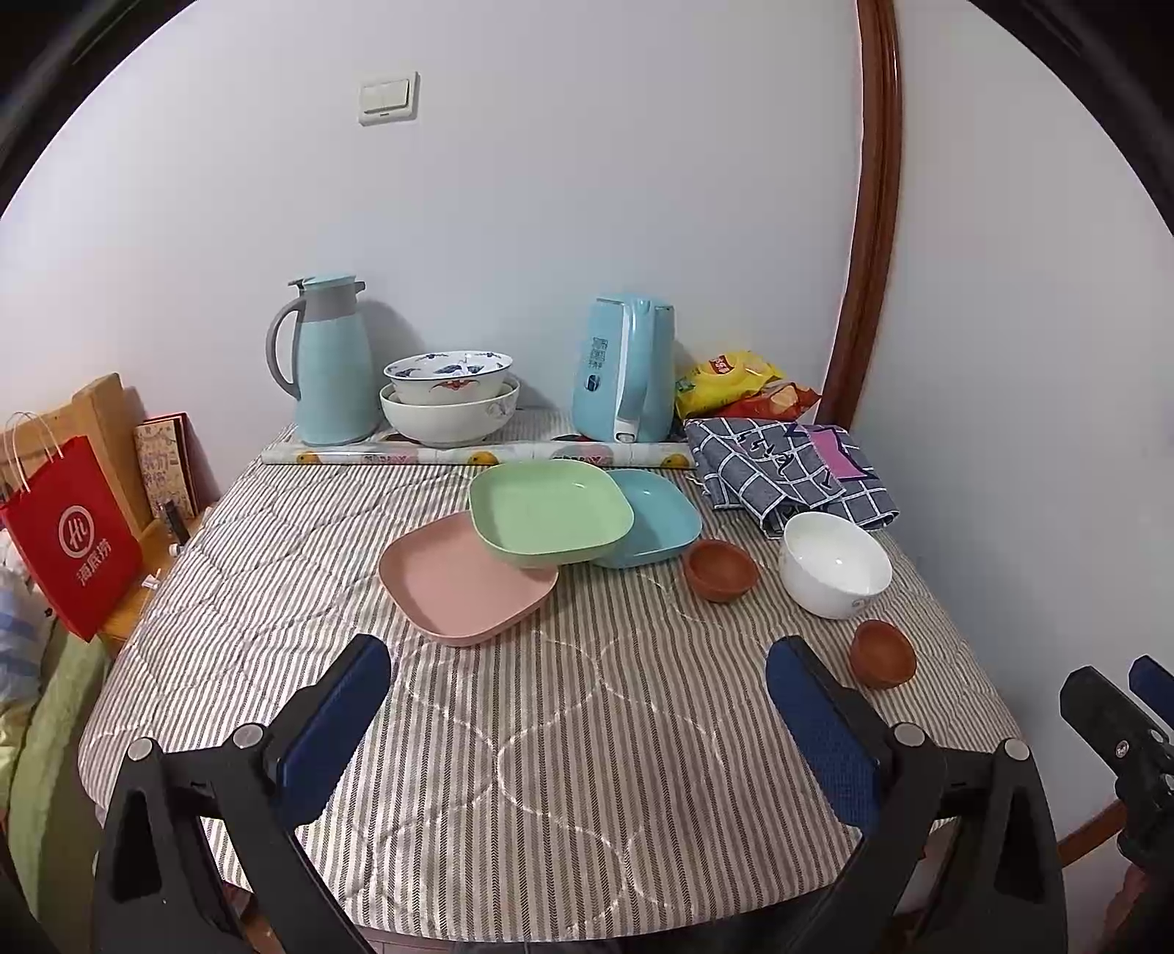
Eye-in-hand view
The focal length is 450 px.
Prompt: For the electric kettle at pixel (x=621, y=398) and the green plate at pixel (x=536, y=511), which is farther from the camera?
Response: The electric kettle

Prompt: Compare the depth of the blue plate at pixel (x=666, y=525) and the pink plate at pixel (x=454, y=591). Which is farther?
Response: The blue plate

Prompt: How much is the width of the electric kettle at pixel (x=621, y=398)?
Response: Approximately 12.9 cm

